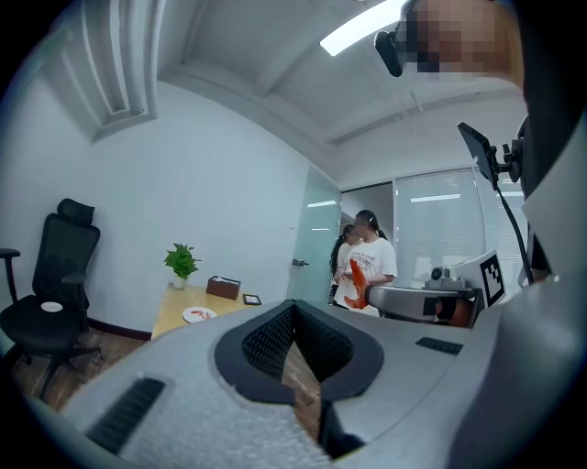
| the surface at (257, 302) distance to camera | 0.84 meters |
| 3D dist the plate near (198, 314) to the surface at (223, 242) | 0.83 meters |
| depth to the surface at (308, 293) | 1.88 meters |
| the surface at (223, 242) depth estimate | 1.24 meters |
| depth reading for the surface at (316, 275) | 1.99 meters |
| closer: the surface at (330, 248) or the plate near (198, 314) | the plate near (198, 314) |
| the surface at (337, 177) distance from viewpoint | 2.56 meters |
